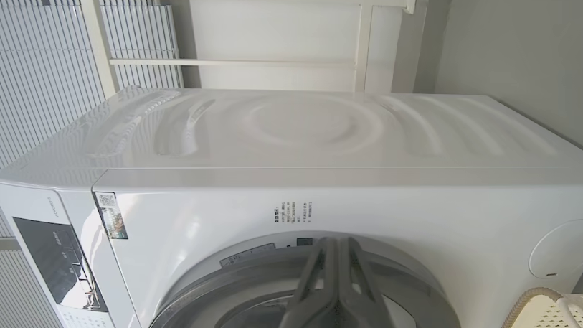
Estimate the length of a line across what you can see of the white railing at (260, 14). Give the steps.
Real span: about 92.7 cm
Endpoints: (83, 14), (372, 14)
Span in the image = 372 - 83 = 289 px
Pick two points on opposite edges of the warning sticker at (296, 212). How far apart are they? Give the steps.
Real span: about 5.0 cm
Endpoints: (273, 212), (313, 212)
Span in the image = 313 - 273 = 40 px
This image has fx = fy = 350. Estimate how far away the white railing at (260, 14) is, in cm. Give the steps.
Depth = focal length * real span / span in the image = 350 * 92.7 / 289 = 112.3 cm
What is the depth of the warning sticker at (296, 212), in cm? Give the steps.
Depth = focal length * real span / span in the image = 350 * 5.0 / 40 = 43.8 cm
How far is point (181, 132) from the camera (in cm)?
56.5
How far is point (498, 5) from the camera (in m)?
0.821
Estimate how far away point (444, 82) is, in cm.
112.3
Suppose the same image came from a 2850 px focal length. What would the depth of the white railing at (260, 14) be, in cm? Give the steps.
Depth = focal length * real span / span in the image = 2850 * 92.7 / 289 = 914.2 cm
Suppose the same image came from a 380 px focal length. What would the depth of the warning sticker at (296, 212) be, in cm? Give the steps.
Depth = focal length * real span / span in the image = 380 * 5.0 / 40 = 47.5 cm
